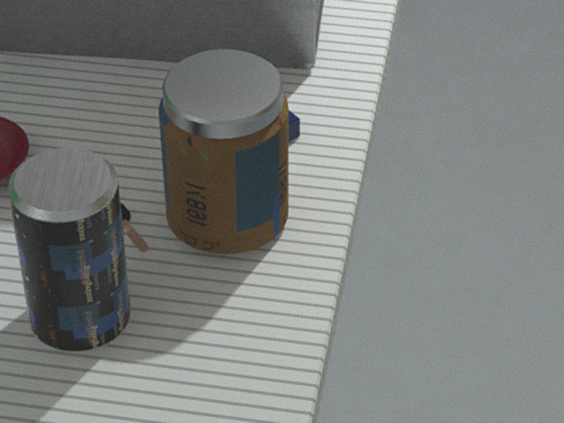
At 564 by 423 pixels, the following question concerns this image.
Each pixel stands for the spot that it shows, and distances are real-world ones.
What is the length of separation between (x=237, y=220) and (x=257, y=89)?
0.091 meters

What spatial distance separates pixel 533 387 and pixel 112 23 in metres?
0.942

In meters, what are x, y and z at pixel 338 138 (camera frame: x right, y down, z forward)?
(0.042, -0.053, 1.181)

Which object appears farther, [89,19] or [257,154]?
[89,19]

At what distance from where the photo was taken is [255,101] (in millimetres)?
1026

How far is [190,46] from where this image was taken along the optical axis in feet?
4.041

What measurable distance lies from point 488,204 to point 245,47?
1.045 meters

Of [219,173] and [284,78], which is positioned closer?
[219,173]

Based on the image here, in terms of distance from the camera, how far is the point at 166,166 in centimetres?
106.4

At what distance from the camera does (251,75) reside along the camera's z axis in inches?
41.19

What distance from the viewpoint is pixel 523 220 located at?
219.1cm

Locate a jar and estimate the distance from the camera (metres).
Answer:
(225, 151), 1.022 metres

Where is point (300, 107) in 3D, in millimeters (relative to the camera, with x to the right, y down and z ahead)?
(14, -78, 1208)

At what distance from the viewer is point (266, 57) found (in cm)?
123.4

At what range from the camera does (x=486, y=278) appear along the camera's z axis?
2.111 metres

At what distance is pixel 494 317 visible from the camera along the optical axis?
2059mm

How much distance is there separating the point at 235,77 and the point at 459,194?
122.0 centimetres
